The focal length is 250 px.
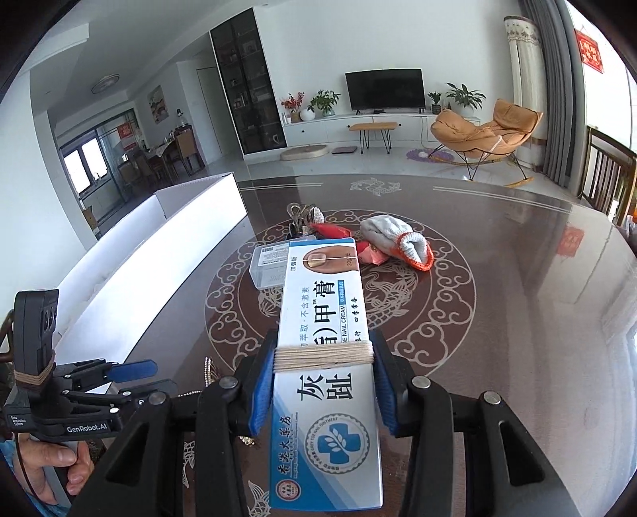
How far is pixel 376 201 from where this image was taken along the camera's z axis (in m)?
0.439

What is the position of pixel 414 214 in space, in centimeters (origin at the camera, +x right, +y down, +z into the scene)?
(15.5, -9.8, 38.3)

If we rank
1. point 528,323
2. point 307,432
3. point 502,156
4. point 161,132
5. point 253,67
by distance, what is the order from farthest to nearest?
point 161,132 → point 253,67 → point 502,156 → point 528,323 → point 307,432

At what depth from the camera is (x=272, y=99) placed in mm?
2618

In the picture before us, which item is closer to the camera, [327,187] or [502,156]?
[327,187]

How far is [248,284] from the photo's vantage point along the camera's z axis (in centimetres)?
32.9

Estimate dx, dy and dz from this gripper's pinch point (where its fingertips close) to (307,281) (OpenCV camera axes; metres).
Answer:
(-0.009, -0.032, -0.003)

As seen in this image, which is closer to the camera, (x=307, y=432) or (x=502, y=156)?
(x=307, y=432)

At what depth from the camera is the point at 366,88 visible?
7.275 feet

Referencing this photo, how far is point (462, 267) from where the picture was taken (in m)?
0.275

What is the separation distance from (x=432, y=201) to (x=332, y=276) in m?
0.372

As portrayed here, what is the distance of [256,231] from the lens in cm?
43.8

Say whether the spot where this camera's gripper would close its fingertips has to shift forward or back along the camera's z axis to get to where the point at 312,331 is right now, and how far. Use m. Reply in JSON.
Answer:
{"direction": "back", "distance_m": 0.022}

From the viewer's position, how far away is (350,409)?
0.274 feet

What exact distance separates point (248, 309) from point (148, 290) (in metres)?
0.167

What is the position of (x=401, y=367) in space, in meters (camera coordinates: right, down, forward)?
(0.031, 0.037, 0.086)

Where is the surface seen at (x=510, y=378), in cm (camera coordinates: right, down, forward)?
(17.4, 9.8, 15.9)

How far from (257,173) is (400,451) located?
2964 millimetres

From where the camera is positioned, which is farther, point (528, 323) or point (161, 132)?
point (161, 132)

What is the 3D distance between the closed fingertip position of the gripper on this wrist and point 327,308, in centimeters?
2.4

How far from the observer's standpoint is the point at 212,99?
11.204 ft

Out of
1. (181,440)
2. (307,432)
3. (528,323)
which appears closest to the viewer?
(181,440)

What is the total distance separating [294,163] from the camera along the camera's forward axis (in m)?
2.615

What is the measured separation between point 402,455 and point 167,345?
297 millimetres

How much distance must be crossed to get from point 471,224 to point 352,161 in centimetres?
216.4

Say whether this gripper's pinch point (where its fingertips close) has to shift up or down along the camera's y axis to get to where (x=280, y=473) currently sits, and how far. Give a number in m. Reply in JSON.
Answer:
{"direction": "down", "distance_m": 0.040}

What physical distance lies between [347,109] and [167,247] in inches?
117.54
